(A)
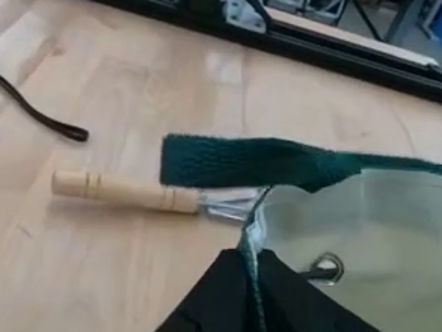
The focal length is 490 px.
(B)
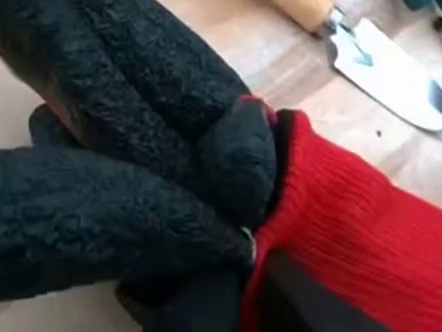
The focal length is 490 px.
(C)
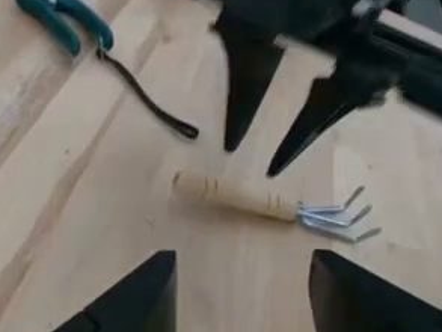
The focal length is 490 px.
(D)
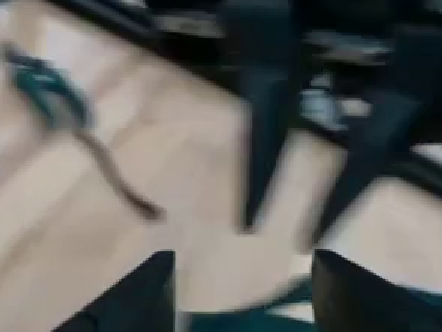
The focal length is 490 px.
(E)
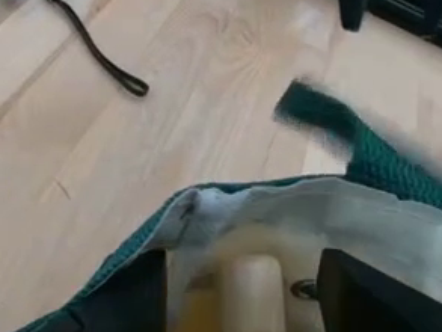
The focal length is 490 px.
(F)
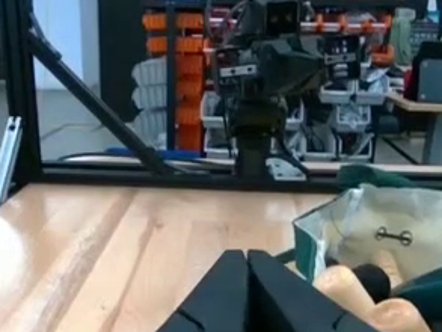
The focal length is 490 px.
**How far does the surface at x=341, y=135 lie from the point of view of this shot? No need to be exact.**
92 inches

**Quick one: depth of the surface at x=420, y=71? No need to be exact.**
86 inches

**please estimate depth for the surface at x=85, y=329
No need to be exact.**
16 inches

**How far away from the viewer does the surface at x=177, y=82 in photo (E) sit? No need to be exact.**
14 inches

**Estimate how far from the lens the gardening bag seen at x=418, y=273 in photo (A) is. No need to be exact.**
6 inches

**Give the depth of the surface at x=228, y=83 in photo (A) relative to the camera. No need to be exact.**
20 inches

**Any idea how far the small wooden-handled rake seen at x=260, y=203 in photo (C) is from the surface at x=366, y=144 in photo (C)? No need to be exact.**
7 inches

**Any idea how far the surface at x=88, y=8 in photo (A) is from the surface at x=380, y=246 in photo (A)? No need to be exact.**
19 inches

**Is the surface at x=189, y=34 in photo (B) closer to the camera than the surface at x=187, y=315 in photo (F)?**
no

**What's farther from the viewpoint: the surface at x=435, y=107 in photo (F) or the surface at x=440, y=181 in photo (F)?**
the surface at x=435, y=107 in photo (F)

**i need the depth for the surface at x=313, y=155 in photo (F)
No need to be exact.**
92 inches

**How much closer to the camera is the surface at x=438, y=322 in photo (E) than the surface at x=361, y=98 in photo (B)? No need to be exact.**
6 inches

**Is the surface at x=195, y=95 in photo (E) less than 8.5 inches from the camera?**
no

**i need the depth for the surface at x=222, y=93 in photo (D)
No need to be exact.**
25 inches

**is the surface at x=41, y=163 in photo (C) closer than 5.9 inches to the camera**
no

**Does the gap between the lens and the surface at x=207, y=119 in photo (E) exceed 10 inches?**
yes

